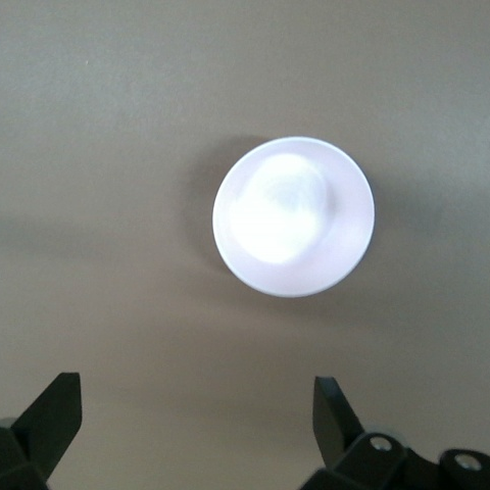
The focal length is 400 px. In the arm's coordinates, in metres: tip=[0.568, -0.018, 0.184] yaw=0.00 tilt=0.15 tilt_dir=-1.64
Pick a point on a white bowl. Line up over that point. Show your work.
White bowl: pixel (293, 211)
Where the gripper would land: (212, 269)
Gap right in the image ≈ 0.069 m
Gap up in the image ≈ 0.051 m
Image right, in the arm's axes = (cos(yaw), sin(yaw)) = (cos(0.00), sin(0.00)) = (1.000, 0.000)
Image up, in the arm's axes = (-sin(yaw), cos(yaw)) = (0.000, 1.000)
Move = gap right × image right + gap up × image up = 0.069 × (1.000, 0.000) + 0.051 × (0.000, 1.000) = (0.069, 0.051) m
New position = tip + move = (0.568, -0.018) + (0.069, 0.051) = (0.637, 0.033) m
Distance to move = √(0.069² + 0.051²) = 0.086 m
Lined up before the move (within 0.02 m)? 0.086 ≥ 0.02, so no
